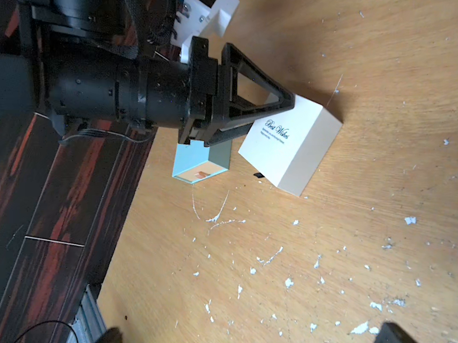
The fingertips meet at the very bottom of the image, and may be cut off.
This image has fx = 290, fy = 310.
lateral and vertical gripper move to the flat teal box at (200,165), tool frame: Left 6 centimeters, down 7 centimeters
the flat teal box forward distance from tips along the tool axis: 29 centimeters
